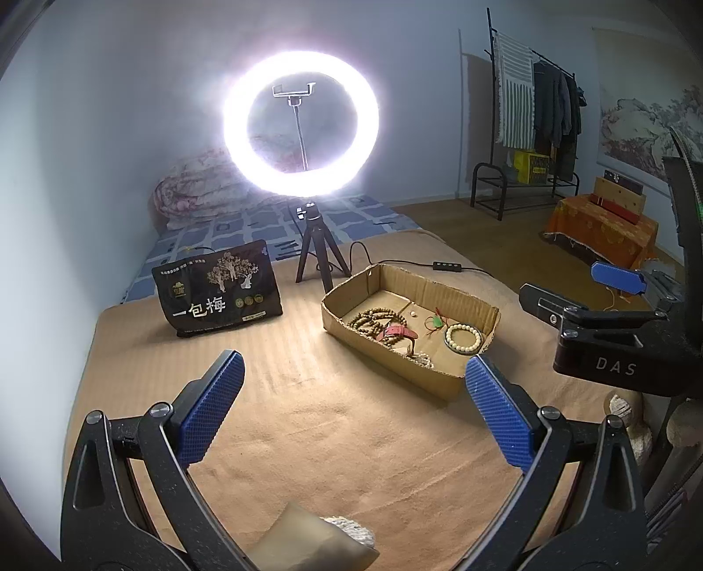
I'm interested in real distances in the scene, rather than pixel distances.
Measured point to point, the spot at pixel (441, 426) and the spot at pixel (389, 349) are 12.8cm apart.
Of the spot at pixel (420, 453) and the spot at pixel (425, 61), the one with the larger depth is the spot at pixel (425, 61).
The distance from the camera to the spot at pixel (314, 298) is 55.6cm.
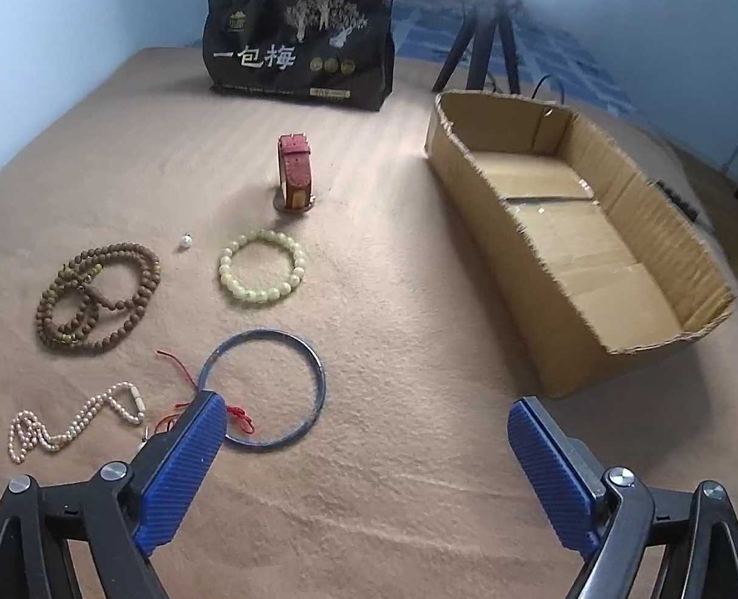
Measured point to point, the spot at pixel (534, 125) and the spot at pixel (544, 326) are 24.7cm apart.
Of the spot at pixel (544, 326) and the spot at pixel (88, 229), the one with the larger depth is the spot at pixel (88, 229).
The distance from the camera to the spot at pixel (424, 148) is 32.9cm.
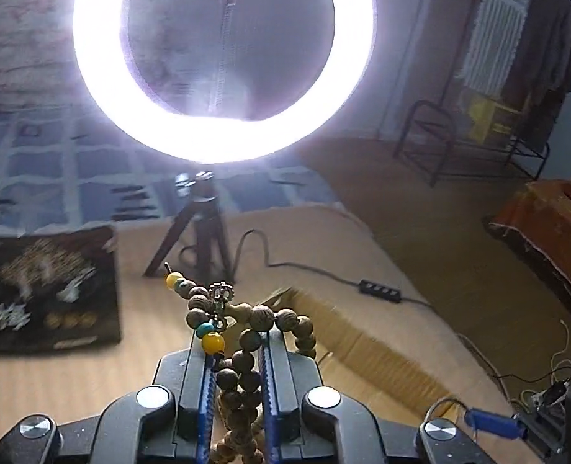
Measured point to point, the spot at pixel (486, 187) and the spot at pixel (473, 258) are 96.9cm apart.
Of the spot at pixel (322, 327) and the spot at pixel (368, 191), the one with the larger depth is the spot at pixel (368, 191).
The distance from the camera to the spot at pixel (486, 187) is 218.0cm.
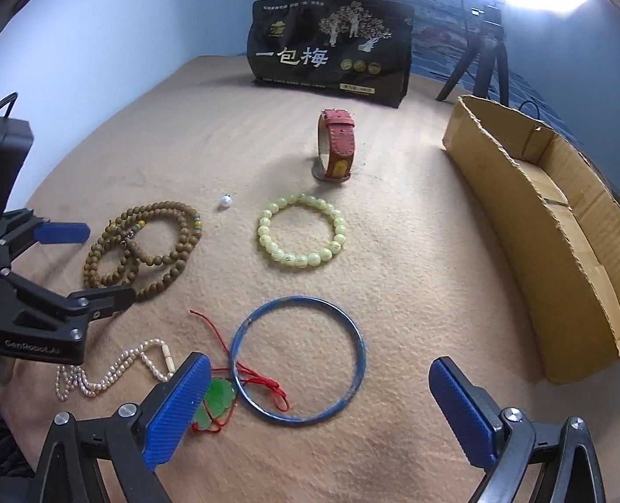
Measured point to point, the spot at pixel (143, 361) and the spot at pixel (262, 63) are 40.3cm apart.
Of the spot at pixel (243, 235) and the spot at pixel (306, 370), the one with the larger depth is the spot at pixel (243, 235).
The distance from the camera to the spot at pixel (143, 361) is 13.1cm.
